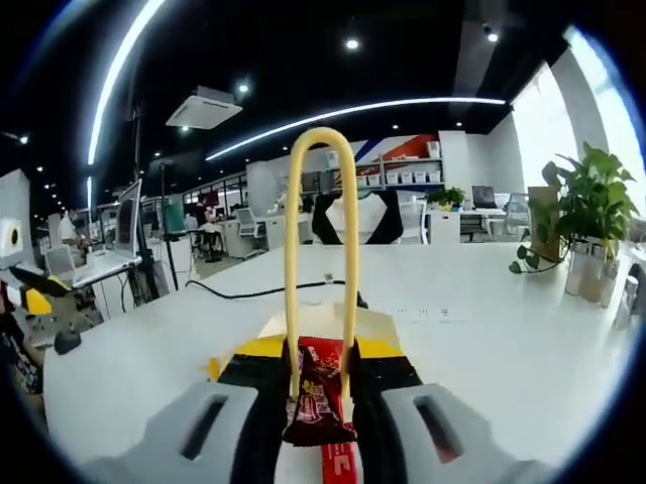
- In this picture, how far from the camera is the surface at column 192, row 118? [metres] Leave out the unit.
= 2.39
- In this picture, how far from the camera is the surface at column 355, row 81? [metres] Leave out the unit.
= 2.58
- In this picture, how far from the camera is the surface at column 150, row 338? [metres] Leave out the unit.
= 0.29
- In this picture, how far from the camera is the surface at column 429, row 208? [metres] Leave out the unit.
= 2.74
- In this picture, how far from the camera is the surface at column 419, row 246? [metres] Leave out the unit.
= 0.83
- In this picture, how far from the camera is the surface at column 167, row 255? [metres] Leave out the unit.
= 1.54
- what is distance between the surface at column 150, row 338 and the surface at column 445, row 371
[metres] Leave out the unit.
= 0.50
- What depth does the camera see the surface at column 445, row 371 at? [metres] Leave out the unit.
= 0.19
